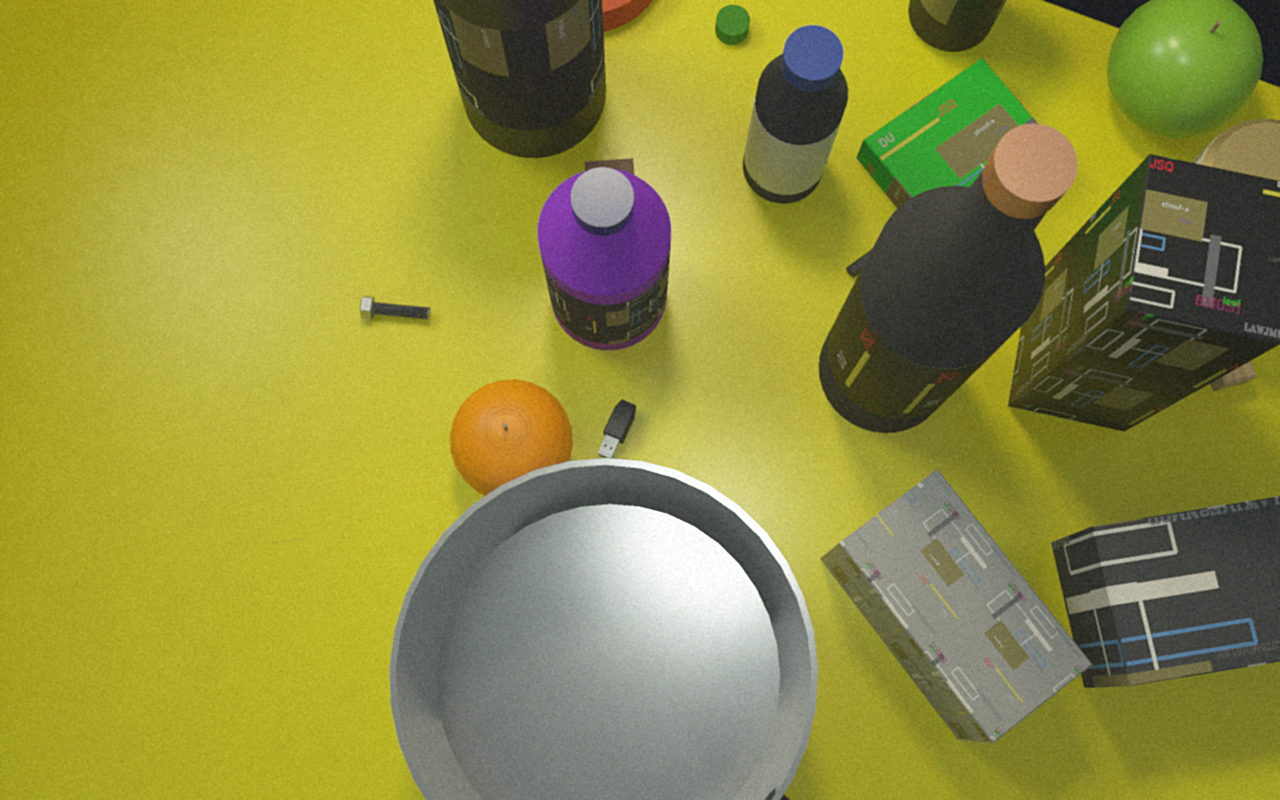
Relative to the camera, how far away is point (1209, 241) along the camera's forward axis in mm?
585

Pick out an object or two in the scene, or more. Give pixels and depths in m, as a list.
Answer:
- bottle [945,286]: 0.553 m

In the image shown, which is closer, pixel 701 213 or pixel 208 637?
pixel 208 637

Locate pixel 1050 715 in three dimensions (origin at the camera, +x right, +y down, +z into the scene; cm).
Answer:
(22.5, 17.3, 72.5)

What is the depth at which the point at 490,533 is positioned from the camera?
2.295ft

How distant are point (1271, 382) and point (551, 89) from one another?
44.6 cm

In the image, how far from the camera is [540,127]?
75.7 cm

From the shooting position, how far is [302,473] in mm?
755

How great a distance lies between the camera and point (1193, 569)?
0.673 m

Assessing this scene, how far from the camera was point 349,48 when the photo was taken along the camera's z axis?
0.814 meters

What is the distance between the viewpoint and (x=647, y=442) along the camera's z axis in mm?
759

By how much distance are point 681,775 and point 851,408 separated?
22.1 centimetres

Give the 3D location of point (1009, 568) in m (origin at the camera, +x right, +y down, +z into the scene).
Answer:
(0.186, 0.085, 0.668)

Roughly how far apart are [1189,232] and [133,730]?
59.4 cm

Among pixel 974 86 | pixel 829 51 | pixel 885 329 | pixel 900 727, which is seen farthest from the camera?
pixel 974 86

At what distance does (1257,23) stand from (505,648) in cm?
89.4

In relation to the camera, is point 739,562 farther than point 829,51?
Yes

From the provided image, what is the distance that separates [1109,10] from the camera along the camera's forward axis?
1.235 m
